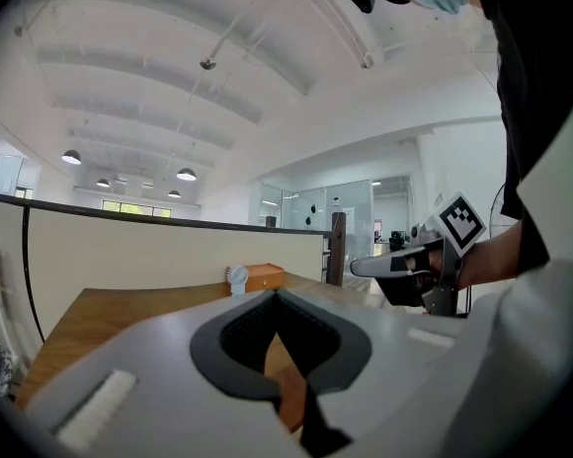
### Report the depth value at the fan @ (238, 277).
490 millimeters

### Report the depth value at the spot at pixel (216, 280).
646 millimeters

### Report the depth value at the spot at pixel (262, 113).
3012 millimeters

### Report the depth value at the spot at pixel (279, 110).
2812 millimeters

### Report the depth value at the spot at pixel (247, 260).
772 millimeters

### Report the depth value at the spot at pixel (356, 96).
1633 millimeters

